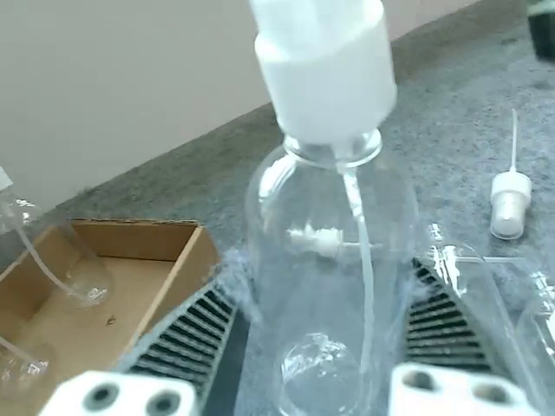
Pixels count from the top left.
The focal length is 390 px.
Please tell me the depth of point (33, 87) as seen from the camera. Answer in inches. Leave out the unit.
14.7
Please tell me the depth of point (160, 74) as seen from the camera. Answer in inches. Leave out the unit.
16.4
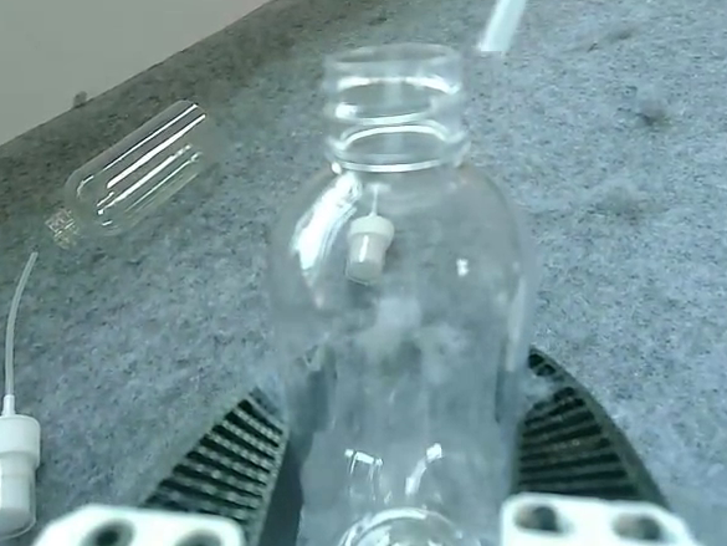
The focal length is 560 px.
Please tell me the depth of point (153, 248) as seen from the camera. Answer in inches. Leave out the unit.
12.4
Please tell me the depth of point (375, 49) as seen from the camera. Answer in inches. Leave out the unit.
17.7
